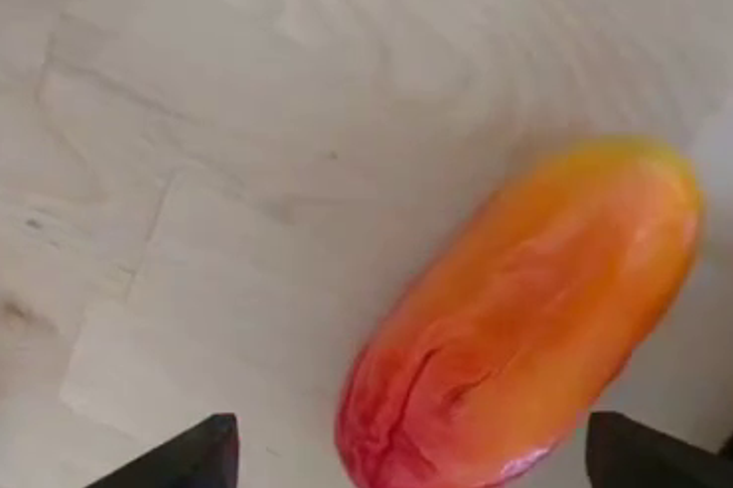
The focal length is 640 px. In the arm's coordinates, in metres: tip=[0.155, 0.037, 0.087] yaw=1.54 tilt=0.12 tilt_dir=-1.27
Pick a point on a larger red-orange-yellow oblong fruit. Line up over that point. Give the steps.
Larger red-orange-yellow oblong fruit: at (507, 338)
Going straight down, the gripper lands at: (415, 319)
Error right in the picture ~ 0.022 m
Error up in the picture ~ 0.000 m
Picture right, in the arm's axes = (cos(yaw), sin(yaw)) = (cos(1.54), sin(1.54)) = (0.031, 1.000)
Picture up, in the arm's axes = (-sin(yaw), cos(yaw)) = (-1.000, 0.031)
Move = error right * picture right + error up * picture up = 0.022 * (0.031, 1.000) + 0.000 * (-1.000, 0.031) = (0.001, 0.022) m
Goal = tip + move = (0.155, 0.037) + (0.001, 0.022) = (0.156, 0.059) m
Distance to move = sqrt(0.001**2 + 0.022**2) = 0.022 m
Lined up before moving (within 0.02 m)? 0.022 >= 0.02, so no
